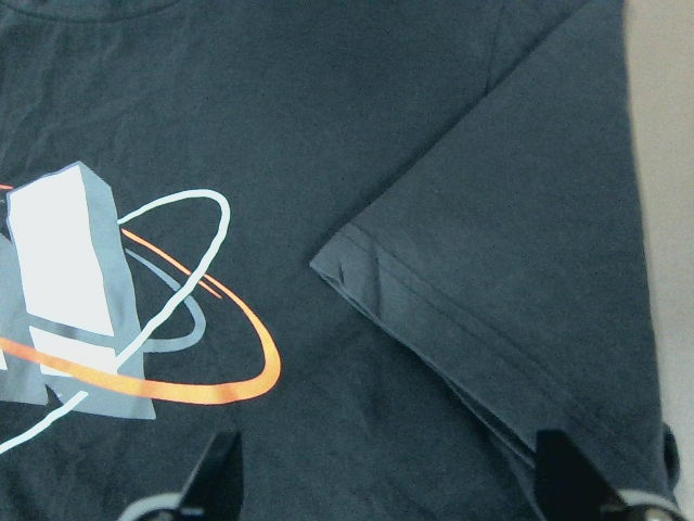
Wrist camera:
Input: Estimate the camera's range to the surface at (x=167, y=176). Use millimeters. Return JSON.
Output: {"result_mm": 233}
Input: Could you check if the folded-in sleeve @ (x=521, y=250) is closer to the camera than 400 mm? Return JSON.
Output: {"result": true}
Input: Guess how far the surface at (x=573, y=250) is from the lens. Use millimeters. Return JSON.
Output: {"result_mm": 195}
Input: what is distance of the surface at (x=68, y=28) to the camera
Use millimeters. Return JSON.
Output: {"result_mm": 250}
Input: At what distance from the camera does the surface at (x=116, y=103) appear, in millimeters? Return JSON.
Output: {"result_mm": 242}
